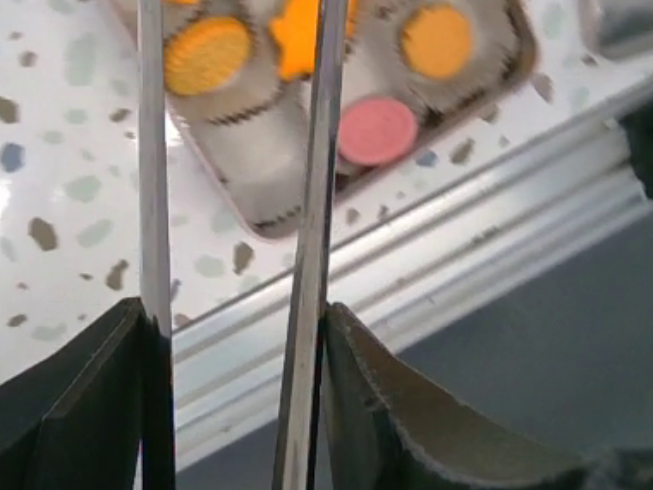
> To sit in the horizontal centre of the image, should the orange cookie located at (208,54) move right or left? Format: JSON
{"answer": "right"}
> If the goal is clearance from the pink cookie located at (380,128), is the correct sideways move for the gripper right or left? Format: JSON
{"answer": "left"}
